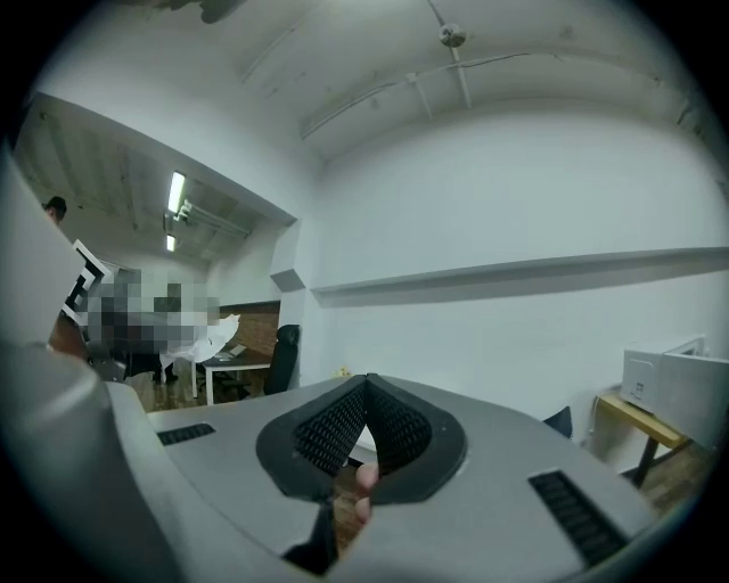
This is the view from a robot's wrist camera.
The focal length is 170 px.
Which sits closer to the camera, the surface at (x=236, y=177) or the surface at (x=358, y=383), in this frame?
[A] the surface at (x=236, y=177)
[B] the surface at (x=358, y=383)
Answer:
B
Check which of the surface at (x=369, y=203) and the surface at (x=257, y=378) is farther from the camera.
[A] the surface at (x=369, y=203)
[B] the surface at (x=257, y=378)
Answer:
B
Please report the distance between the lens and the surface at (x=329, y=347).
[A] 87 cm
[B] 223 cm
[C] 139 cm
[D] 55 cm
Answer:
C
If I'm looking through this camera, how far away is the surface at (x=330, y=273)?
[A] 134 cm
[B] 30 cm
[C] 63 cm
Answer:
A
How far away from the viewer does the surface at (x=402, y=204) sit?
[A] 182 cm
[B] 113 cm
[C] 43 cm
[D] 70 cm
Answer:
B
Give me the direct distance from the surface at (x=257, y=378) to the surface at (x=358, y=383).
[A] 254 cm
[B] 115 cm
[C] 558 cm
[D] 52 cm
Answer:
A
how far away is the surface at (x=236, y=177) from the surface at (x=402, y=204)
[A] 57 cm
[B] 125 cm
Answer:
B
